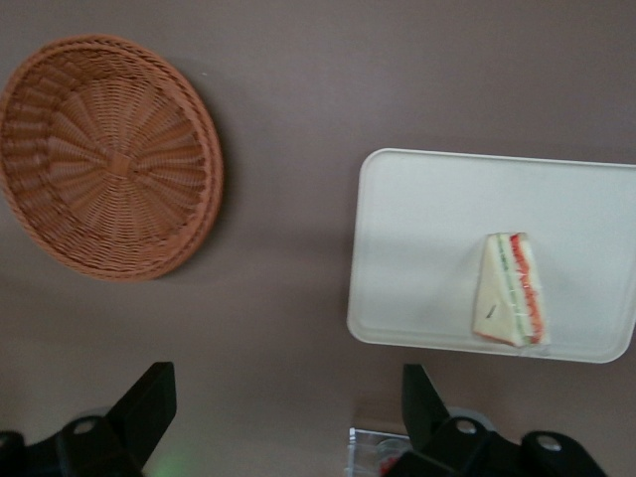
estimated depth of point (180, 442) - 618 mm
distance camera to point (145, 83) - 478 mm
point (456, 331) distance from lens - 534 mm
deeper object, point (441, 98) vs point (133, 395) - point (441, 98)
